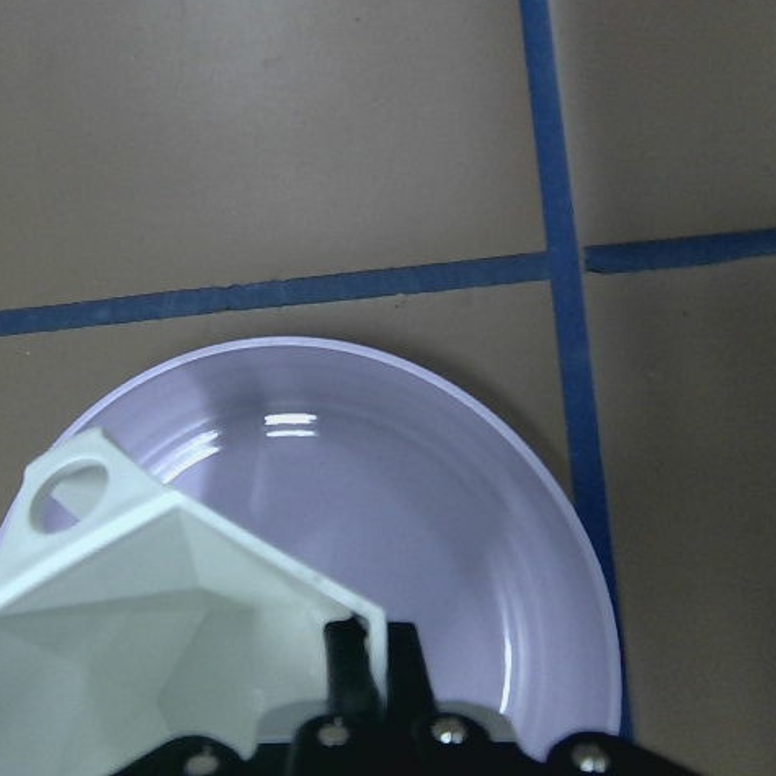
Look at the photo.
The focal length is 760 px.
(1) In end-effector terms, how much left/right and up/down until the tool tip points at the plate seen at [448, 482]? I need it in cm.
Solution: right: 3 / up: 2
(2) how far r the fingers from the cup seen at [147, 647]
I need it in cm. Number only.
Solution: 6
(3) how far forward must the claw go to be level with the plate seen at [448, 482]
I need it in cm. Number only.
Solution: 8
